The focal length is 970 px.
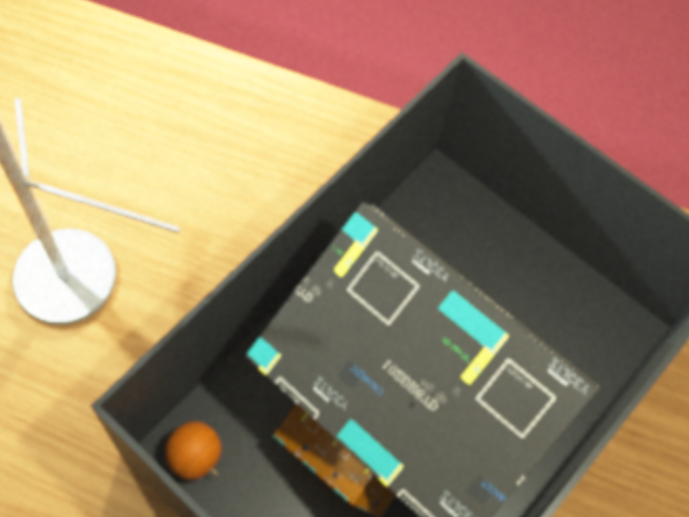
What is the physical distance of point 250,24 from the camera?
2469 millimetres

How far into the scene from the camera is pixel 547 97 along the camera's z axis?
7.985ft

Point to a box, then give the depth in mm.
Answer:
(419, 375), 985 mm

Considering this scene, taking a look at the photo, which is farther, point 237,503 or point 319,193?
point 237,503

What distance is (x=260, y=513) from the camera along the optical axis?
1.152m

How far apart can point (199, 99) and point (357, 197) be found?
0.319 m

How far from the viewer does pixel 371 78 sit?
2.423m

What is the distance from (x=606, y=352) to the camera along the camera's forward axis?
4.146 ft

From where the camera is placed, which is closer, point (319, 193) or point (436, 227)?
point (319, 193)

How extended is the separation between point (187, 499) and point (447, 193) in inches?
23.24

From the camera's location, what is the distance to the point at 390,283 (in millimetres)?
996

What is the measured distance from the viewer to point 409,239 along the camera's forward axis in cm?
99.7

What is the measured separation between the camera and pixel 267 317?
49.25 inches

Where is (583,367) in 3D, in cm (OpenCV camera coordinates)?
(29.9, 13.5, 125.4)

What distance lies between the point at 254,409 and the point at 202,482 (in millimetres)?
107

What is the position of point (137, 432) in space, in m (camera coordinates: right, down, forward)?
(-0.242, 0.203, 1.136)

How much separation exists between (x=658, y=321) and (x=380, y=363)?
1.538ft
